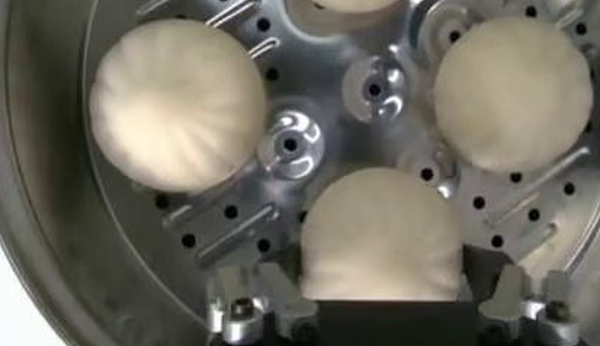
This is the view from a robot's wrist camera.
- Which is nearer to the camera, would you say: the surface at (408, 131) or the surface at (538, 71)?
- The surface at (538, 71).
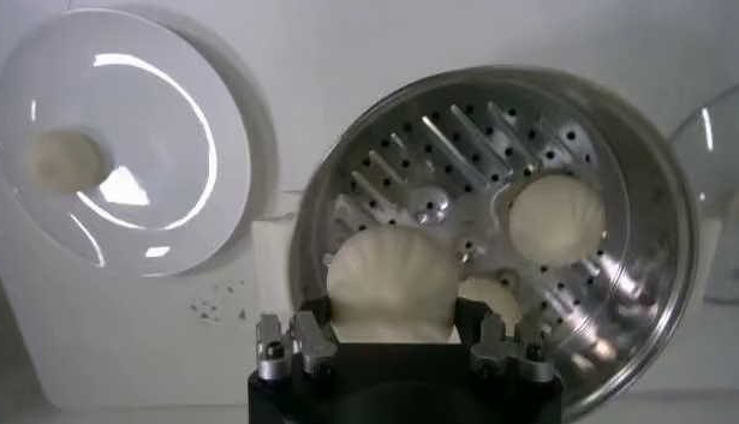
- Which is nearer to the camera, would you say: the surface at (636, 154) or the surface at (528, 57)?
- The surface at (636, 154).
